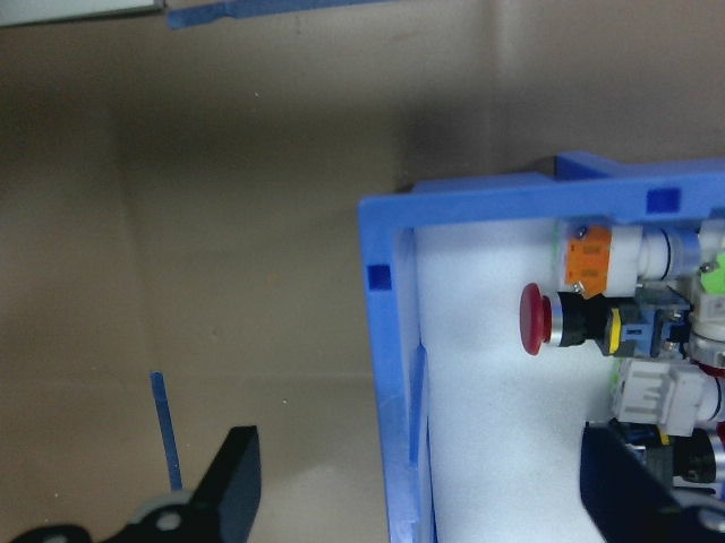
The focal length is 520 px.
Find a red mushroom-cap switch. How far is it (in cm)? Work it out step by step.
Pixel: (535, 310)
Edge pixels: (535, 284), (535, 354)
Size in pixels = 354 - 284 = 70 px
True size ≈ 3.4 cm
Depth = focal length · true size / size in pixels = 520 · 3.4 / 70 = 25.3 cm
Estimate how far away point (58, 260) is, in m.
0.339
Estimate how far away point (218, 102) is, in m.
0.302
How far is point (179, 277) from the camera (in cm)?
33.1
